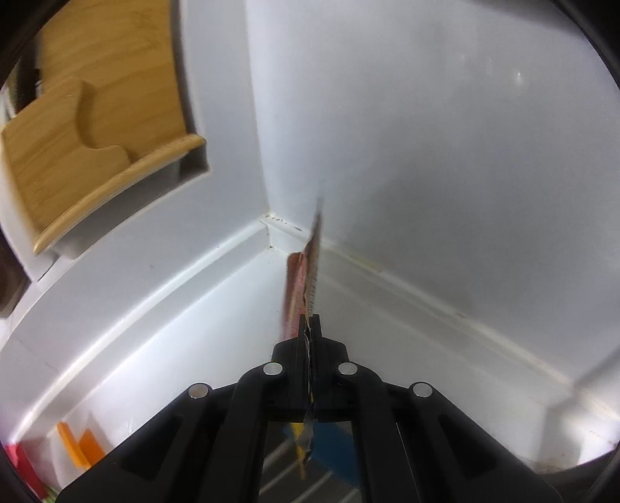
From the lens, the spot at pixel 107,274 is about 126 mm away.
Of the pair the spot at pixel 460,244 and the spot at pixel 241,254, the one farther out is the spot at pixel 241,254.
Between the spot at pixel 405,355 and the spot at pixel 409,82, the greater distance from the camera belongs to the spot at pixel 405,355.
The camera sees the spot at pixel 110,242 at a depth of 122 mm.
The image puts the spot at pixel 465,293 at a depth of 134 mm.
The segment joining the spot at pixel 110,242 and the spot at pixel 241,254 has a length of 124 mm.
